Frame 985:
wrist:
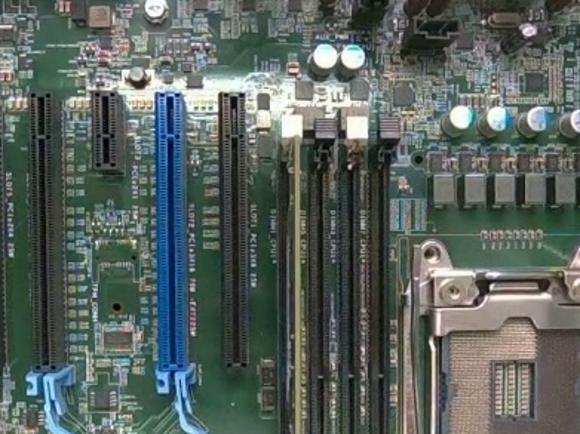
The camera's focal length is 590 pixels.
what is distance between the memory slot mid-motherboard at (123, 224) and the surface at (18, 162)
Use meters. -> 0.041 metres
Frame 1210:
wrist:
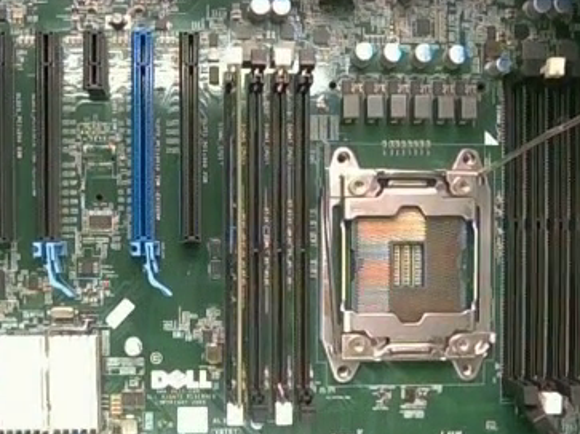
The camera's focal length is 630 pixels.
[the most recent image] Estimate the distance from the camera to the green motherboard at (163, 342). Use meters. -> 0.269 metres
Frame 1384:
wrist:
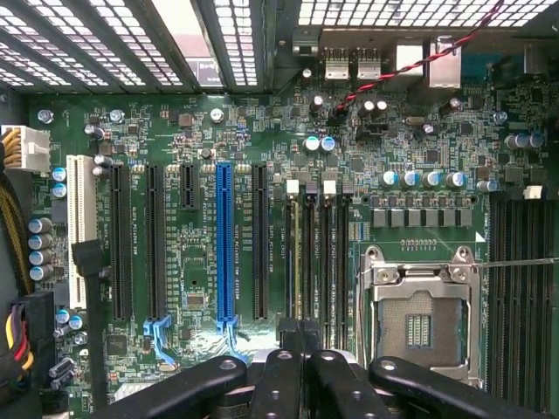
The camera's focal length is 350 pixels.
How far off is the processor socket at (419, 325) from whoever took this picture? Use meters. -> 0.207 metres
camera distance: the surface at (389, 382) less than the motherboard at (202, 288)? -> Yep
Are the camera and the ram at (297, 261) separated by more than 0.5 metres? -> Nope
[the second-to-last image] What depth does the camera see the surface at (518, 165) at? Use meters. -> 0.294 metres
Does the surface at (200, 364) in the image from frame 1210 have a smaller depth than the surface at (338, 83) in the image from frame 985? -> Nope
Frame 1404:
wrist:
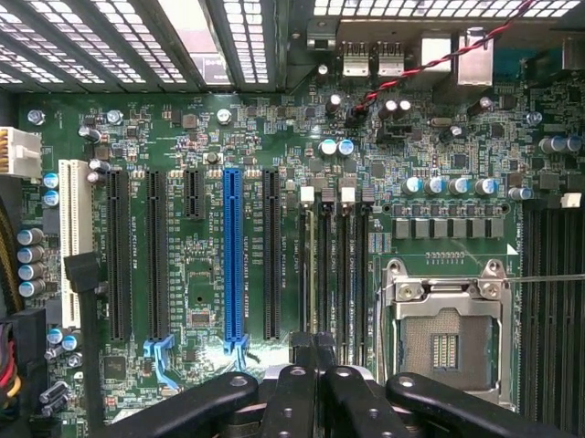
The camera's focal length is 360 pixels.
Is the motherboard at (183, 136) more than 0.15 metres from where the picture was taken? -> Yep
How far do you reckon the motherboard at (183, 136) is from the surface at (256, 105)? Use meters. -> 0.043 metres
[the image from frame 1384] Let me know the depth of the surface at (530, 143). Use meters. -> 0.200 metres
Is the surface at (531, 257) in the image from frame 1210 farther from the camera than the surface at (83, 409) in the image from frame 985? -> Yep
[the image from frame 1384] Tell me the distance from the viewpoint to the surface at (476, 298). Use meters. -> 0.208 metres
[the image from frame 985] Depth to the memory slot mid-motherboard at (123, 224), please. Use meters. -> 0.194 metres
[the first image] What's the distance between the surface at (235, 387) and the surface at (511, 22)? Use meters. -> 0.155 metres
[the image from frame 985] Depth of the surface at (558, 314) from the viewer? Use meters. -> 0.200 metres
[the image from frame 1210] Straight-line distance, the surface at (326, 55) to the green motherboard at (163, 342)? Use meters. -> 0.146 metres
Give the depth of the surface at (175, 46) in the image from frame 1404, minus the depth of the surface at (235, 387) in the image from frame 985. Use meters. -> -0.052 metres
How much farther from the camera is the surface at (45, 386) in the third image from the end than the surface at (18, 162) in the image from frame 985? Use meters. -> 0.059 metres
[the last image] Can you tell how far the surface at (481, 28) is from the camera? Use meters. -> 0.165 metres
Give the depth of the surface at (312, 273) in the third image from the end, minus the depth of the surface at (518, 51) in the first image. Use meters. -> 0.069 metres
